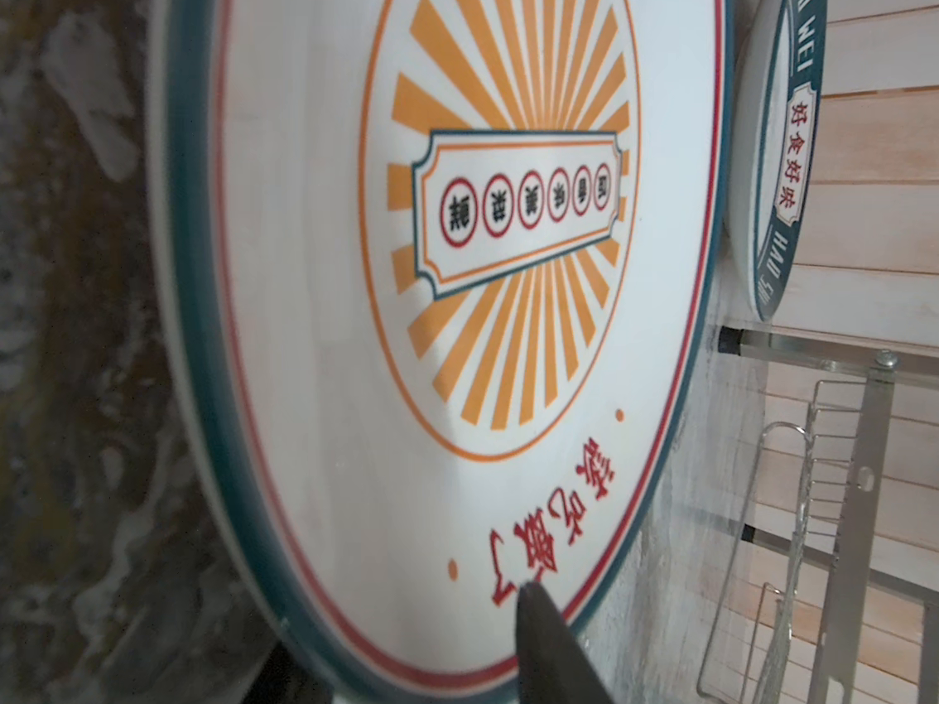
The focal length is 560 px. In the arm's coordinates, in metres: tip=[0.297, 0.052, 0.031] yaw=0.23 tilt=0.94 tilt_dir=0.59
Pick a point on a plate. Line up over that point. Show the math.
Plate: pixel (418, 217)
Where the gripper would land: (403, 596)
Gap right in the picture ≈ 0.012 m
Gap up in the picture ≈ 0.062 m
Picture right, in the arm's axes = (cos(yaw), sin(yaw)) = (cos(0.23), sin(0.23)) = (0.974, 0.228)
Picture up, in the arm's axes = (-sin(yaw), cos(yaw)) = (-0.228, 0.974)
Move = gap right × picture right + gap up × picture up = 0.012 × (0.974, 0.228) + 0.062 × (-0.228, 0.974) = (-0.002, 0.063) m
Target = tip + move = (0.297, 0.052) + (-0.002, 0.063) = (0.295, 0.115) m
Distance to move = √((-0.002)² + 0.063²) = 0.063 m
Already lined up (within 0.02 m)? 0.063 ≥ 0.02, so no
